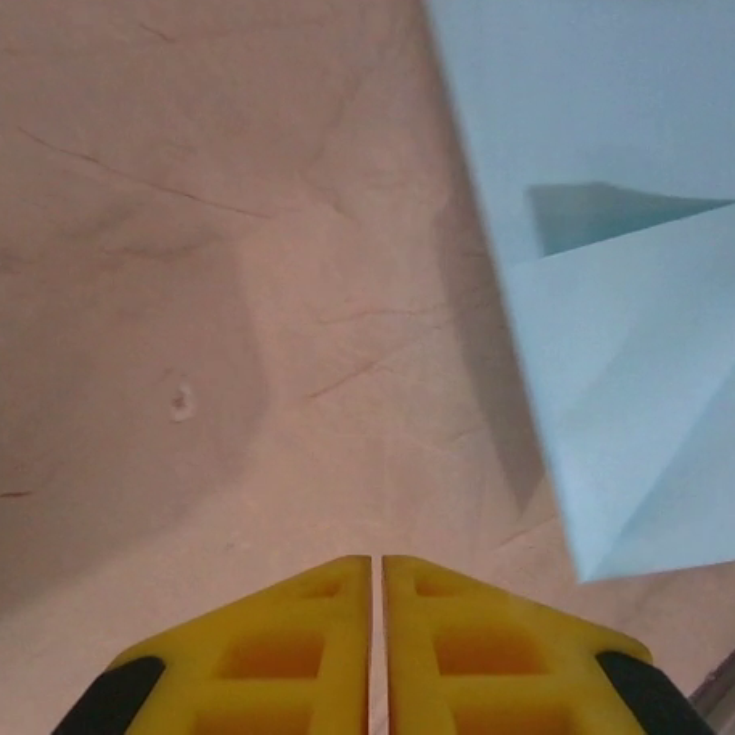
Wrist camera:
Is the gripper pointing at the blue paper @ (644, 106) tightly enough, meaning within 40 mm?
No.
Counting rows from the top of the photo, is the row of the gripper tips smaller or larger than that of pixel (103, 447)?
Larger.
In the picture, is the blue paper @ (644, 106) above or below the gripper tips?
Above.
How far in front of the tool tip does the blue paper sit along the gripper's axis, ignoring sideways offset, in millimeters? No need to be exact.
122 mm.
